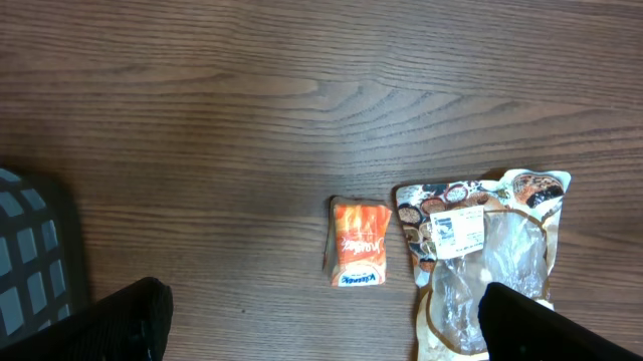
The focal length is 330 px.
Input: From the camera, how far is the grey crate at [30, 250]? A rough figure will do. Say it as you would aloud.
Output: two hundred twenty-six millimetres
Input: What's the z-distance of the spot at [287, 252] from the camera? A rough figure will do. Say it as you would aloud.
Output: three hundred seven millimetres
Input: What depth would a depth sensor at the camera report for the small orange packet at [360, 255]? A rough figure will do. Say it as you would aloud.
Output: two hundred seventy-eight millimetres
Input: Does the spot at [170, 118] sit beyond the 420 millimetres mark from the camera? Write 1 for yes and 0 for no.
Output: 0
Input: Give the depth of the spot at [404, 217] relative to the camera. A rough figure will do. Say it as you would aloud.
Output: three hundred three millimetres
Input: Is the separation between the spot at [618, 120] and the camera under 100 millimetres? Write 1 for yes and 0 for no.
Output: 0
